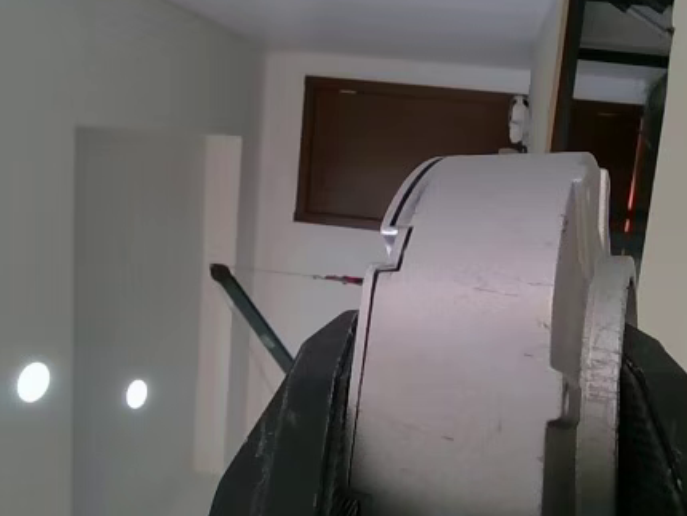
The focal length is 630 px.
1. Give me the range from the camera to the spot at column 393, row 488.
0.072 meters.
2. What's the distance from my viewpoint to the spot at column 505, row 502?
0.067 meters.
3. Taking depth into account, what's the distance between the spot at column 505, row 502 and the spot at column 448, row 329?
0.020 meters.
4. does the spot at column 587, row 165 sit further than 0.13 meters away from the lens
No.
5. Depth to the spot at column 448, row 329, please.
0.074 meters.
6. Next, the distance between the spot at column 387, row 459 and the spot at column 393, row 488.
0.003 meters.
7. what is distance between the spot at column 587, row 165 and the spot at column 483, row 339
0.031 meters.
